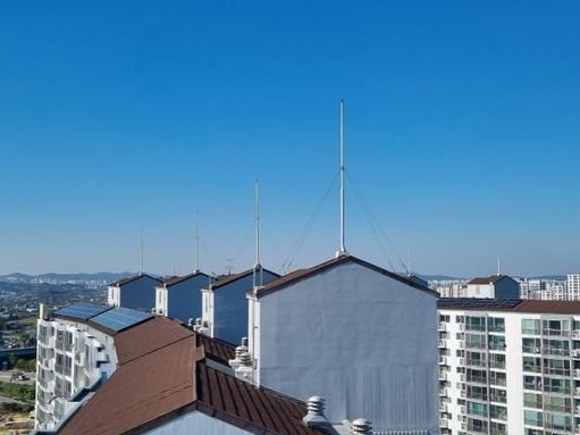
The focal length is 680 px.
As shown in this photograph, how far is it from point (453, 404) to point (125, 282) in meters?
30.5

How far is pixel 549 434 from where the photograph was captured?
169 feet

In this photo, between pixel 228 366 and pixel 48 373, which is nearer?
pixel 228 366

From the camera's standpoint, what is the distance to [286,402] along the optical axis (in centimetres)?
1557

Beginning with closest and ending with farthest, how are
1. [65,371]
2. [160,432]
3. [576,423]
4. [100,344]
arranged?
[160,432]
[100,344]
[65,371]
[576,423]

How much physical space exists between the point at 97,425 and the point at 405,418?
8.83 meters

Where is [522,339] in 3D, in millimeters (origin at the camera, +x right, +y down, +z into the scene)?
(18650, 9741, 53833)

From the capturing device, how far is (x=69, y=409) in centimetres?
1839

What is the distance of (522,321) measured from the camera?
176 feet

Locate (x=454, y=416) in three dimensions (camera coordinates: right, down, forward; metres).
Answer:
(14.45, 17.44, 59.06)

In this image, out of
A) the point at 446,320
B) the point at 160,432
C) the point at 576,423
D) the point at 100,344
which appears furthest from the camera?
the point at 446,320

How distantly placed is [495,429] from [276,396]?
45.3m

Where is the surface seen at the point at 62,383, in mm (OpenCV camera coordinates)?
(-13981, 10212, 41822)

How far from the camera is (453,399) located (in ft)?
195

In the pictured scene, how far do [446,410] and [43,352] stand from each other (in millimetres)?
34295

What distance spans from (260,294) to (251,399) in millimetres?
3889

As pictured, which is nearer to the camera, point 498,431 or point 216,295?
point 216,295

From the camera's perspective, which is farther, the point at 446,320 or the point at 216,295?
the point at 446,320

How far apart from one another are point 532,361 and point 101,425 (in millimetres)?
47490

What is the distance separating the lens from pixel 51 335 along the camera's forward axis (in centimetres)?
4831

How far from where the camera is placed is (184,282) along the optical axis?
44804mm

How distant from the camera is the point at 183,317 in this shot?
146ft

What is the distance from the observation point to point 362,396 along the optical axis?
58.3 ft
